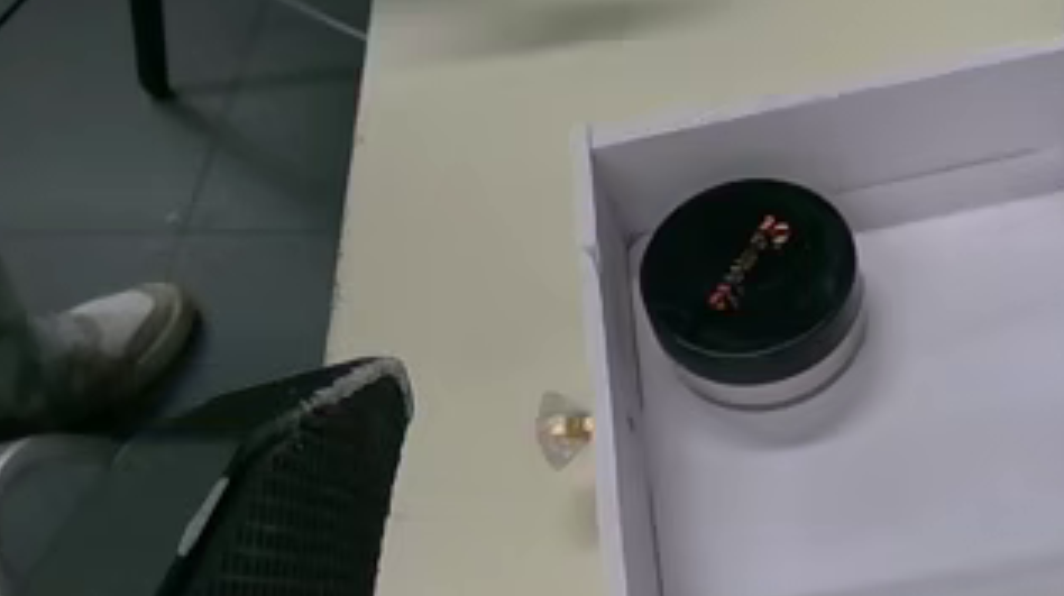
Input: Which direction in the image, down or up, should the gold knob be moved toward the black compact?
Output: up
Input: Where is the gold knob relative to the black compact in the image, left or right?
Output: left
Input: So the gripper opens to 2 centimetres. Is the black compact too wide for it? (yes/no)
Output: yes
